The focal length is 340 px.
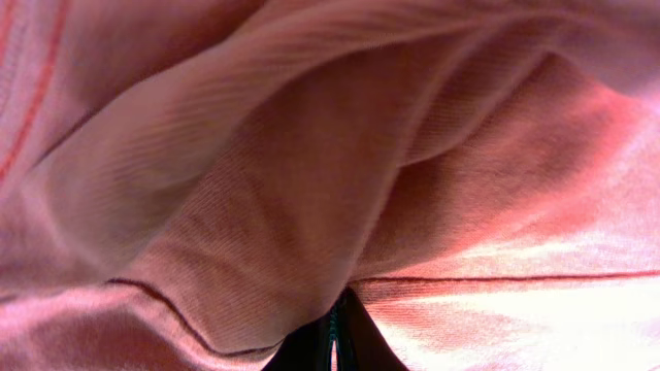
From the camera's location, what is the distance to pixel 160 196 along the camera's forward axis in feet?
0.281

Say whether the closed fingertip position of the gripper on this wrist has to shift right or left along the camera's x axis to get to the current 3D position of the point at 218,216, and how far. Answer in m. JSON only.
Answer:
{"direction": "left", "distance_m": 0.030}

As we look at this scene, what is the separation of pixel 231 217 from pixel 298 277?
0.080 ft

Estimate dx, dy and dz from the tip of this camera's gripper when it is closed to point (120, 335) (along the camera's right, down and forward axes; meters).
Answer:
(-0.062, 0.011, 0.004)

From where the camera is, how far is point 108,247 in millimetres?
90

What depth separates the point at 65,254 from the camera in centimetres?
9.1

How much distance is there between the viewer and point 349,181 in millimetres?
87

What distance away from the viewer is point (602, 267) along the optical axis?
0.106m

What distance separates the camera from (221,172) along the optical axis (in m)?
0.087

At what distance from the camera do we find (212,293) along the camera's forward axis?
0.094 m

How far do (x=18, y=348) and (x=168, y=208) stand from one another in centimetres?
6.7

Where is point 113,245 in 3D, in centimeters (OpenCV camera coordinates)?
(-5.9, 1.6, 9.0)

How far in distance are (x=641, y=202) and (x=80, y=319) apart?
0.551 feet

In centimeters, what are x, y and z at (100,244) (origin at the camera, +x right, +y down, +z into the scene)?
(-6.2, 1.6, 8.9)

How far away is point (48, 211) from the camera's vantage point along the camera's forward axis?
87 millimetres

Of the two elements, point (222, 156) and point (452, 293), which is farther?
point (452, 293)

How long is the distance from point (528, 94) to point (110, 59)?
0.105m

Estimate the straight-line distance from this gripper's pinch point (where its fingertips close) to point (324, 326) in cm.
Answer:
2.5

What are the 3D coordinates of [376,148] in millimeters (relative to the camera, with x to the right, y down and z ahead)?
(11, -9, 84)

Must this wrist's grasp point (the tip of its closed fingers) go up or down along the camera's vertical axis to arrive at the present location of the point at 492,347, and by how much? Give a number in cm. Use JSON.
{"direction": "down", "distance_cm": 2.3}

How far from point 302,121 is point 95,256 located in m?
0.069

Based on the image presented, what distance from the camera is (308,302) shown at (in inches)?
3.54
